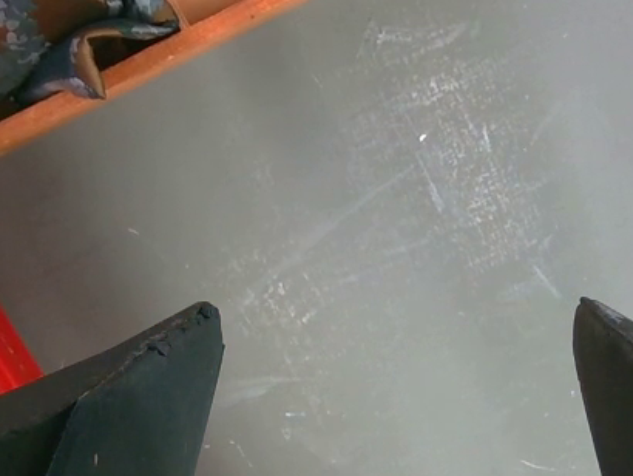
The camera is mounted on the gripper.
Looking at this photo, would you say the point at <442, 316> is nearer to the camera than the point at <138, 379>?
Answer:
no
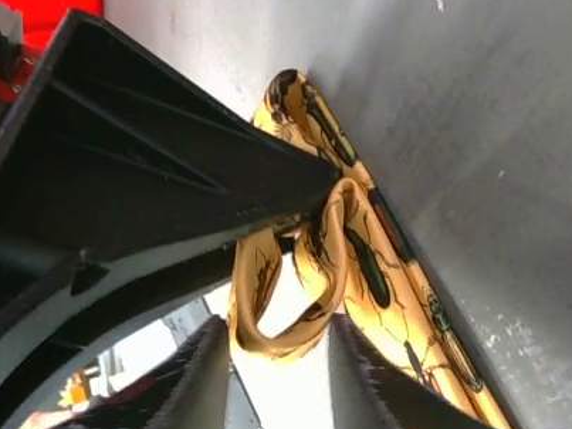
Looking at this photo, would you say the point at <341, 203> is nearer to the camera than the point at <541, 286>?
Answer:
no
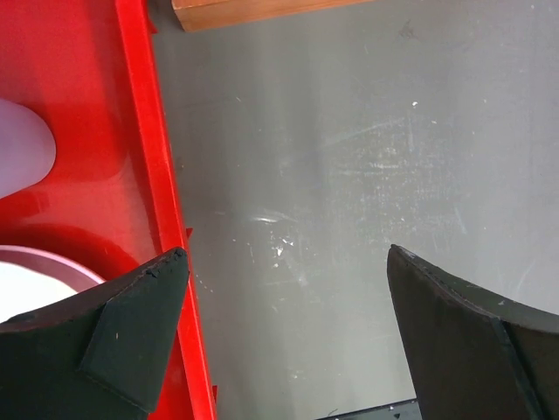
Looking at this photo, would you say the point at <19, 129> is nearer to the camera than the point at <386, 201>?
Answer:
yes
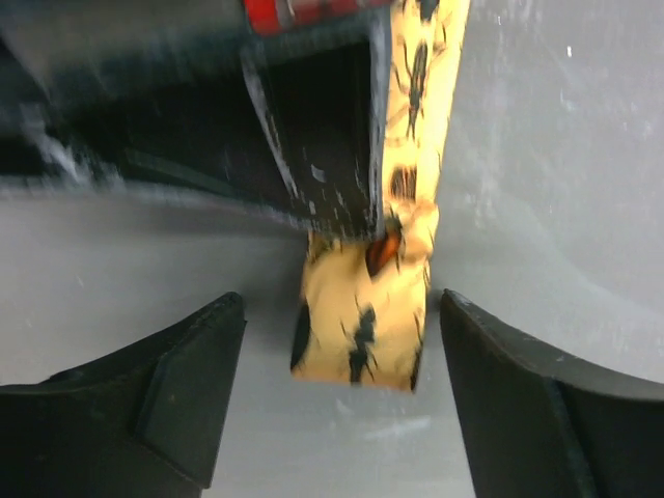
Looking at this photo, would you say the point at <443, 156> is nearer to the camera than the point at <358, 257>?
Answer:
no
